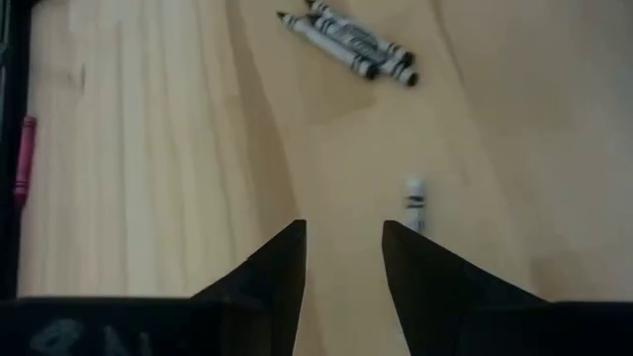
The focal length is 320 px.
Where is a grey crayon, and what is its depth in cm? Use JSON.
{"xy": [298, 24], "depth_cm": 21.7}
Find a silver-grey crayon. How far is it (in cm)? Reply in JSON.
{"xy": [392, 67], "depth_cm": 18.7}
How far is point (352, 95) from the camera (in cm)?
20.0
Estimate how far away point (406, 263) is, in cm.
8.5
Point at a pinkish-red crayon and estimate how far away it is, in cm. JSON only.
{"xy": [27, 139], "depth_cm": 31.0}
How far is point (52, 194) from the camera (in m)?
0.287
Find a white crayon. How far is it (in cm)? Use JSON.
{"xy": [416, 199], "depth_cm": 17.3}
